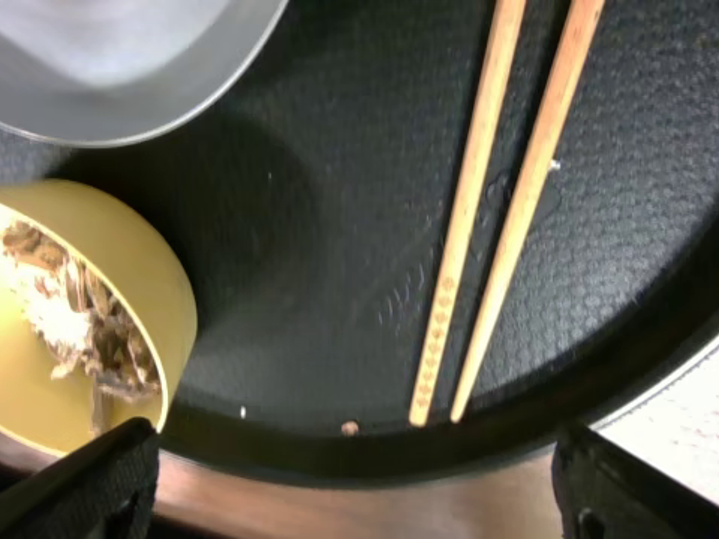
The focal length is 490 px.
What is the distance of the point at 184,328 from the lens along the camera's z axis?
18.5cm

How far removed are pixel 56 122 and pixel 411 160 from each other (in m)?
0.122

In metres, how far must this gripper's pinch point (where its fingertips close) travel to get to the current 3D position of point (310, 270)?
0.102

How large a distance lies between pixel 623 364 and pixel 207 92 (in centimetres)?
16.2

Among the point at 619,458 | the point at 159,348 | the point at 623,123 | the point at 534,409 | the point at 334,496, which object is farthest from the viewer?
the point at 334,496

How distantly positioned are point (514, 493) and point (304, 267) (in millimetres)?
144

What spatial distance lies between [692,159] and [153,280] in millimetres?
175

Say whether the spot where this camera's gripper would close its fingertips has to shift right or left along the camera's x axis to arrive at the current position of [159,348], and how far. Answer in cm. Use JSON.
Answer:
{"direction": "left", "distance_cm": 6.6}

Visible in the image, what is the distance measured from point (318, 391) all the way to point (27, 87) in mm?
162

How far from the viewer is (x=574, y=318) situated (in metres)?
0.173

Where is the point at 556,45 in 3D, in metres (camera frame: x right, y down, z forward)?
(0.055, -0.062, 0.135)

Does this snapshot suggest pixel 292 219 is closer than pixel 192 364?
Yes

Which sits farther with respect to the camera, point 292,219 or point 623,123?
point 292,219

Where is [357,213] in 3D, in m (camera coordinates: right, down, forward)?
(-0.001, -0.020, 0.173)

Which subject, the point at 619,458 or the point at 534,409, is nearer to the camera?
the point at 619,458

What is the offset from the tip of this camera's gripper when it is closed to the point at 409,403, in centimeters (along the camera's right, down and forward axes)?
(2.3, 2.3, 11.4)

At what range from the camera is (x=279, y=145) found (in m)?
0.167

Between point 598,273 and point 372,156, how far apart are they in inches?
3.36

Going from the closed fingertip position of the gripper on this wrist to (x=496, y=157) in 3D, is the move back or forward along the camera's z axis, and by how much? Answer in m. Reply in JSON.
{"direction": "forward", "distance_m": 0.058}

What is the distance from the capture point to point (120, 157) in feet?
0.605

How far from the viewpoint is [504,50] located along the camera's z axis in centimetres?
13.6

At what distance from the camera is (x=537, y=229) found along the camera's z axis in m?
0.161

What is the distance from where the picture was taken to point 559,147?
0.147 m

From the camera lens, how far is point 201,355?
8.83 inches

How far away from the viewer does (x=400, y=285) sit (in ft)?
0.601

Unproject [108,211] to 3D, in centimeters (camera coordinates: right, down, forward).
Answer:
(-9.0, -2.1, 17.2)

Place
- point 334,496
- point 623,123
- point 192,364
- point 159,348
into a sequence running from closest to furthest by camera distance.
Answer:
point 623,123 < point 159,348 < point 192,364 < point 334,496
